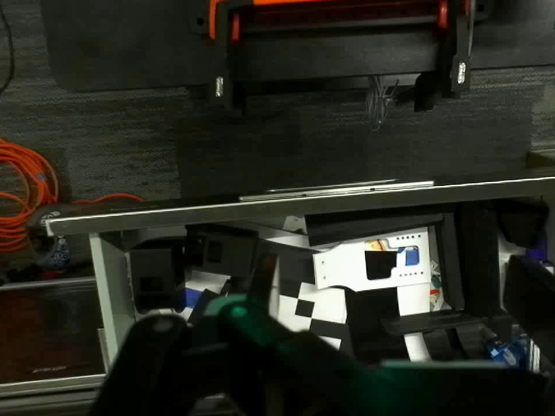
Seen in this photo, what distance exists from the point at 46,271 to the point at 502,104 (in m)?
1.32

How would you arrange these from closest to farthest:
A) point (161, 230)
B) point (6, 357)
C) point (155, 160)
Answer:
point (161, 230) < point (6, 357) < point (155, 160)

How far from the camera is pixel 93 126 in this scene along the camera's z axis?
1.21 meters

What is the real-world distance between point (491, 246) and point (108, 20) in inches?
18.38

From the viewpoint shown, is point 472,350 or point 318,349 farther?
point 472,350

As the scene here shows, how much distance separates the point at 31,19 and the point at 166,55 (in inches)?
37.71

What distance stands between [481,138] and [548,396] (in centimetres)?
122.0

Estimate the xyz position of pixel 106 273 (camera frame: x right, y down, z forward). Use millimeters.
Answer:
(-176, 68, 458)

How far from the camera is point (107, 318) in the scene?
0.46 metres

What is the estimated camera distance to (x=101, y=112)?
1.20 metres

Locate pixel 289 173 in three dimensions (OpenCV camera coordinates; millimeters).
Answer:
(35, -98, 1192)

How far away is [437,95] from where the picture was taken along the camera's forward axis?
446 millimetres

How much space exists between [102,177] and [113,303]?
0.84m

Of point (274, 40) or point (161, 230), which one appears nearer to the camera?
point (274, 40)

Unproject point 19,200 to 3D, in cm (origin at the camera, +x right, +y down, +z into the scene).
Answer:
(-69.4, -2.1, 121.6)

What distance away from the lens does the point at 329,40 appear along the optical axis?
434 mm

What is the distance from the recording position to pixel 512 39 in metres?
0.43

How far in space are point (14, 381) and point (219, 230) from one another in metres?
0.35

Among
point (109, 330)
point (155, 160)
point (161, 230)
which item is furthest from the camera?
point (155, 160)

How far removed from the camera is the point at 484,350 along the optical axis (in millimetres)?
493

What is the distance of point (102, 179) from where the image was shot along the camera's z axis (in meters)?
1.23

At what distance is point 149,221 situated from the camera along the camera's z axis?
0.43 m

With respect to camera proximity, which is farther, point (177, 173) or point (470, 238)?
point (177, 173)
